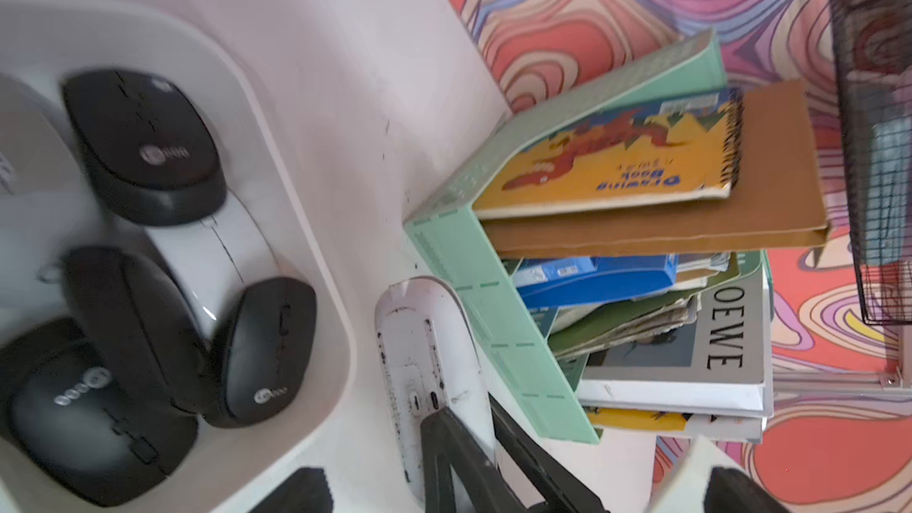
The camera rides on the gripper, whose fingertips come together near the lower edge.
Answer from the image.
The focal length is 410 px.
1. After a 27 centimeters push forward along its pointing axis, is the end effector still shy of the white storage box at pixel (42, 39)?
No
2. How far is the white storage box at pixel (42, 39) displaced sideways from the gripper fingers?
Left: 9.7 inches
